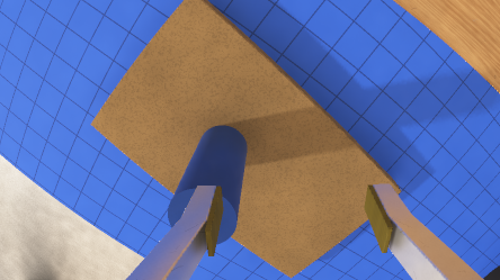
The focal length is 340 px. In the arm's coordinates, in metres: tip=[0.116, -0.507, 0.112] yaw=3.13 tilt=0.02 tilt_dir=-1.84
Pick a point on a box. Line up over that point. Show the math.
Box: at (274, 120)
Where the gripper would land: (285, 122)
Error right in the picture ≈ -0.008 m
Error up in the picture ≈ 0.001 m
Picture right, in the arm's axes = (cos(yaw), sin(yaw)) = (cos(3.13), sin(3.13)) = (-1.000, 0.012)
Picture up, in the arm's axes = (-sin(yaw), cos(yaw)) = (-0.012, -1.000)
Move = error right × picture right + error up × picture up = -0.008 × (-1.000, 0.012) + 0.001 × (-0.012, -1.000) = (0.008, -0.001) m
Goal = tip + move = (0.116, -0.507) + (0.008, -0.001) = (0.124, -0.508) m
Distance to move = √(0.008² + (-0.001)²) = 0.008 m
Lined up before the move (within 0.02 m)? 0.008 < 0.02, so yes
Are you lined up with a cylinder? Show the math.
Cylinder: at (214, 169)
Where the gripper would land: (285, 122)
Error right in the picture ≈ -0.039 m
Error up in the picture ≈ -0.002 m
Picture right, in the arm's axes = (cos(yaw), sin(yaw)) = (cos(3.13), sin(3.13)) = (-1.000, 0.012)
Picture up, in the arm's axes = (-sin(yaw), cos(yaw)) = (-0.012, -1.000)
Move = error right × picture right + error up × picture up = -0.039 × (-1.000, 0.012) + (-0.002) × (-0.012, -1.000) = (0.039, 0.002) m
Goal = tip + move = (0.116, -0.507) + (0.039, 0.002) = (0.155, -0.505) m
Distance to move = √(0.039² + 0.002²) = 0.039 m
Lined up (within 0.02 m)? 0.039 ≥ 0.02, so no
